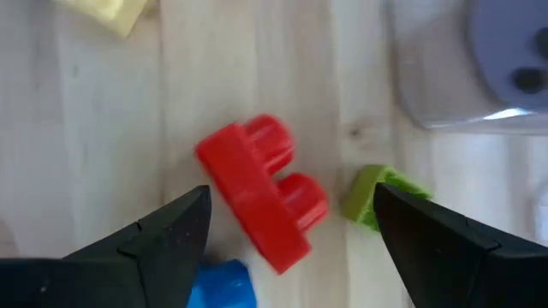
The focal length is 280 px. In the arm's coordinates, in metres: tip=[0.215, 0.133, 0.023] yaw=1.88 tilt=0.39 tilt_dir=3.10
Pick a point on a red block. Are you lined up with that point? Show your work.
Red block: at (260, 192)
Where the gripper would land: (292, 194)
Offset right in the picture ~ -0.014 m
Offset up in the picture ~ 0.002 m
Picture right, in the arm's axes = (cos(yaw), sin(yaw)) = (cos(1.88), sin(1.88)) = (-0.304, 0.953)
Picture up, in the arm's axes = (-sin(yaw), cos(yaw)) = (-0.953, -0.304)
Move = offset right * picture right + offset up * picture up = -0.014 * (-0.304, 0.953) + 0.002 * (-0.953, -0.304) = (0.002, -0.014) m
Goal = tip + move = (0.215, 0.133) + (0.002, -0.014) = (0.217, 0.119) m
Distance to move = sqrt(0.002**2 + (-0.014)**2) = 0.014 m
Lined up (within 0.02 m)? 0.014 < 0.02, so yes
